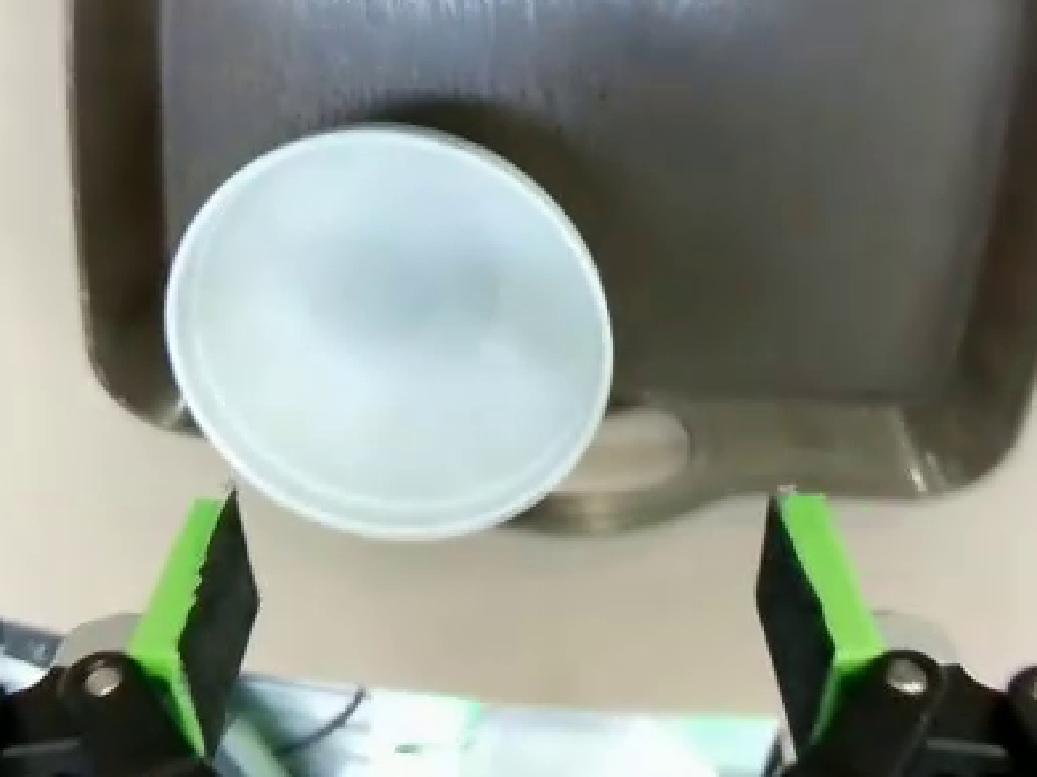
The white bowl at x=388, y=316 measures 11.6 centimeters across.
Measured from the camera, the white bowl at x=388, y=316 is 27.5 centimeters away.
